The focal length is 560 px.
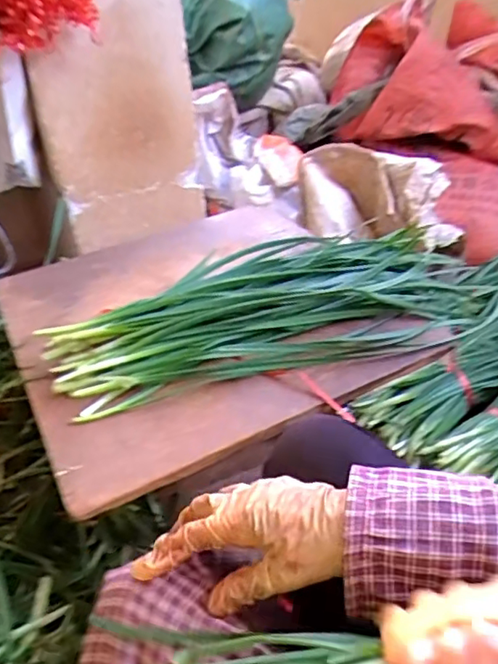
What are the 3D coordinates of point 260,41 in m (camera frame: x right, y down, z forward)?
(0.029, -0.694, 1.347)

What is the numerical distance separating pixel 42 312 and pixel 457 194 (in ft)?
3.078

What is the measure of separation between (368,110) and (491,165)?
0.306 meters

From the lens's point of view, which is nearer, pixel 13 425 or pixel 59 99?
pixel 13 425

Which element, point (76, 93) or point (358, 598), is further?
point (76, 93)

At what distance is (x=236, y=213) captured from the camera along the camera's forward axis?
0.860m

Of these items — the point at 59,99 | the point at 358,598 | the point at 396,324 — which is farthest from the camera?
the point at 59,99

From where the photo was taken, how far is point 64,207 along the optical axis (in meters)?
0.954

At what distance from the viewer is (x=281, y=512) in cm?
37.5

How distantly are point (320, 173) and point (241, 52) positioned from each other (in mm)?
399

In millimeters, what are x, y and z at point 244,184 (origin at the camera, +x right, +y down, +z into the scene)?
(-10, -305, 1168)

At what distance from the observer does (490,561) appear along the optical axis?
338mm

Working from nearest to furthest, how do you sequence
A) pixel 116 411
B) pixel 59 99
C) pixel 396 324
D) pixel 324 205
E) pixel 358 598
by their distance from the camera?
pixel 358 598 < pixel 116 411 < pixel 396 324 < pixel 59 99 < pixel 324 205

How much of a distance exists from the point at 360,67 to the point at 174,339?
106.7 cm

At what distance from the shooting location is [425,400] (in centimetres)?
74.6

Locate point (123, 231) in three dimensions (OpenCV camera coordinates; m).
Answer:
(-0.221, -0.176, 0.990)

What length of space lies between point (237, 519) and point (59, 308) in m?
0.416

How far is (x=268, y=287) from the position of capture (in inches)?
24.64

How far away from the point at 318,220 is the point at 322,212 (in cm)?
2.5

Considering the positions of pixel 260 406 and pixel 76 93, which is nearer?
pixel 260 406

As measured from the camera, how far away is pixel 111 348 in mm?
572

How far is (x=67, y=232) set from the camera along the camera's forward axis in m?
0.972

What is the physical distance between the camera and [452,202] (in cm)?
122.7
